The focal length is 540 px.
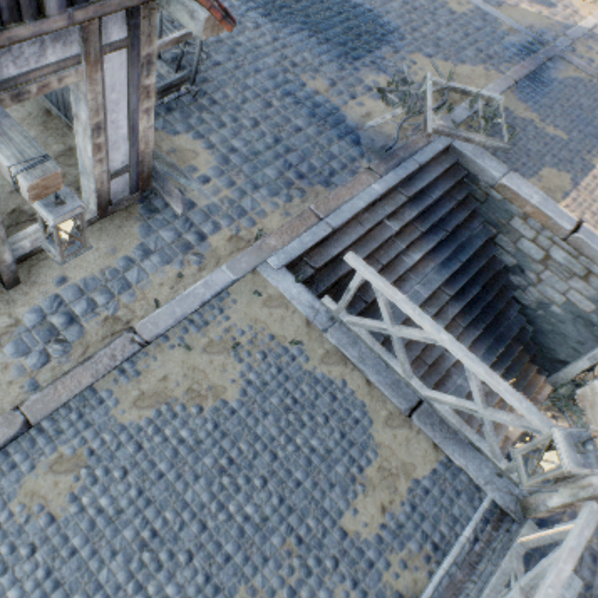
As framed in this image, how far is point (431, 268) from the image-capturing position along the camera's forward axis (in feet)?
29.5

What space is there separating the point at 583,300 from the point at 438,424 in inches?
186

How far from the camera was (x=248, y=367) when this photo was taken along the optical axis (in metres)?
6.26

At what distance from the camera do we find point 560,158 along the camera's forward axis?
9969 millimetres

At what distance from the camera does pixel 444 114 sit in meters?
9.81

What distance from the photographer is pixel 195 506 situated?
17.6 feet

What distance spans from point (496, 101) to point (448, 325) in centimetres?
441

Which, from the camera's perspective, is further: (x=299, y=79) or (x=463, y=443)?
(x=299, y=79)

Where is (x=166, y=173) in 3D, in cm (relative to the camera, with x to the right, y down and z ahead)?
(-192, -182, 745)

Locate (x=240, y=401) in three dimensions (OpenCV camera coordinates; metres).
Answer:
(-0.68, 1.11, 6.03)

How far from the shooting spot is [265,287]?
22.6 feet

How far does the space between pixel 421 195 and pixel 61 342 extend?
240 inches

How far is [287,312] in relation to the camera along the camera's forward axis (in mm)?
6780

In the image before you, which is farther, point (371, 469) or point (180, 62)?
point (180, 62)

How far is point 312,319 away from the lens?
6824 mm

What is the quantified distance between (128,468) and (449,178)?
23.1 ft

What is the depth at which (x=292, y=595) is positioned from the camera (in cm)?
520

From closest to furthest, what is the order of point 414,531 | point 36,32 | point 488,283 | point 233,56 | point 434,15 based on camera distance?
point 36,32 → point 414,531 → point 233,56 → point 488,283 → point 434,15

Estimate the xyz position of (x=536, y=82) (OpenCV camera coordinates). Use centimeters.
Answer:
(483, -448, 1120)

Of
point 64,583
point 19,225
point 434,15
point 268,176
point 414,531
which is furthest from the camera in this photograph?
point 434,15

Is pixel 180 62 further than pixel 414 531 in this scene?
Yes

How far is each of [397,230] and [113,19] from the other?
5282 millimetres

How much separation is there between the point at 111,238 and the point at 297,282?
8.12 feet
